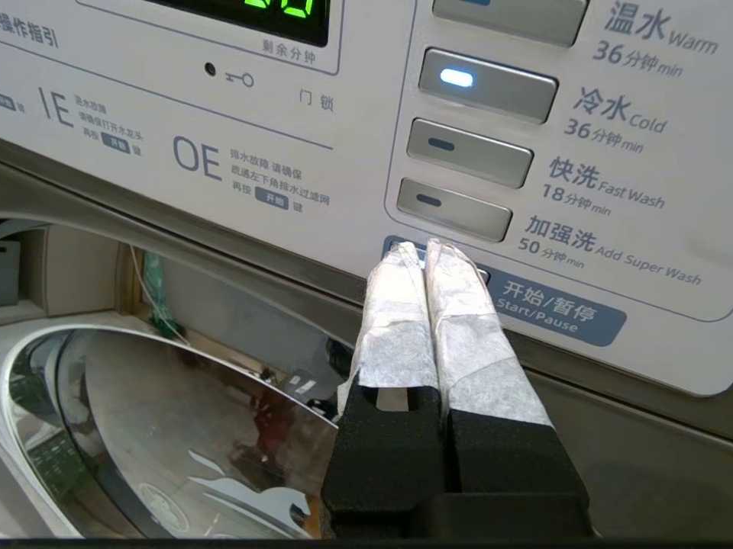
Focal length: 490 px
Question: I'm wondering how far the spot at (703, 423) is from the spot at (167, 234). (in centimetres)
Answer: 17.4 centimetres

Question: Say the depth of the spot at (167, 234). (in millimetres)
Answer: 175 millimetres

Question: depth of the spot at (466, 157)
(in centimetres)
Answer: 11.5 centimetres

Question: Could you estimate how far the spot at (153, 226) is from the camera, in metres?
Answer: 0.176 metres

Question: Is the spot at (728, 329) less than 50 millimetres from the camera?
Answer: no

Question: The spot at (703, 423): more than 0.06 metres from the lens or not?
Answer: yes

